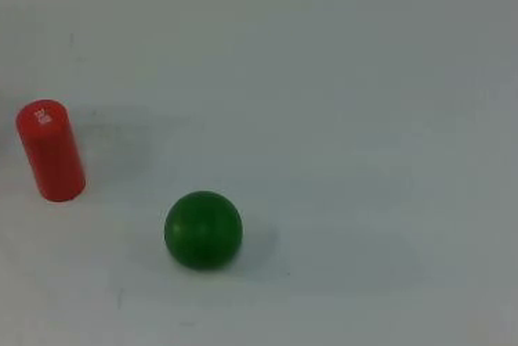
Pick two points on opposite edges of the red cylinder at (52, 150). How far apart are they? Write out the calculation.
True span ~ 2.7 cm
Edges: (28, 157), (74, 144)
Apparent span = sqrt((74 - 28)**2 + (157 - 144)**2) = 48 px
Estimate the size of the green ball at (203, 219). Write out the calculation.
True span ~ 4.2 cm
Edges: (203, 191), (203, 269)
Apparent span = 269 - 191 = 78 px
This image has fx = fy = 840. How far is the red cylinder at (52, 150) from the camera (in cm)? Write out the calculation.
Depth = focal length * true span / apparent span = 840 * 2.7 / 48 = 47.2 cm
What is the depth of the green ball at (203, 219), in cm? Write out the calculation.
Depth = focal length * true span / apparent span = 840 * 4.2 / 78 = 45.2 cm
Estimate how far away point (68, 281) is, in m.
0.47
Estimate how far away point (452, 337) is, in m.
0.44
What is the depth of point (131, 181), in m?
0.52
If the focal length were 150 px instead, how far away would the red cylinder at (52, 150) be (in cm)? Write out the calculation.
Depth = focal length * true span / apparent span = 150 * 2.7 / 48 = 8.4 cm
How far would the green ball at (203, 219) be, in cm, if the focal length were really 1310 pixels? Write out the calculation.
Depth = focal length * true span / apparent span = 1310 * 4.2 / 78 = 70.5 cm
